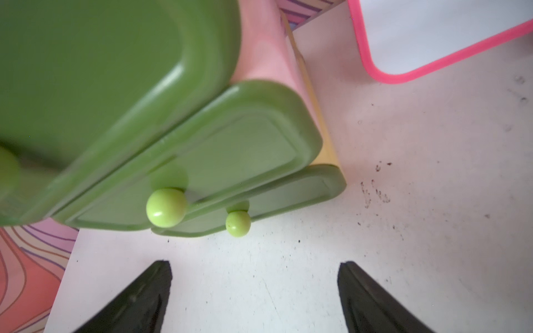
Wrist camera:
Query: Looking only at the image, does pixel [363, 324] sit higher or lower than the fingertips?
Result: lower
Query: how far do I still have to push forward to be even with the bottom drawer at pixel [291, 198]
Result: 7.3 cm
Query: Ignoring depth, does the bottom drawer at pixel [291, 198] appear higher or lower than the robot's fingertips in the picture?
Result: higher
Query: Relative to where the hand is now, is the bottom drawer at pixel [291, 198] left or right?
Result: right
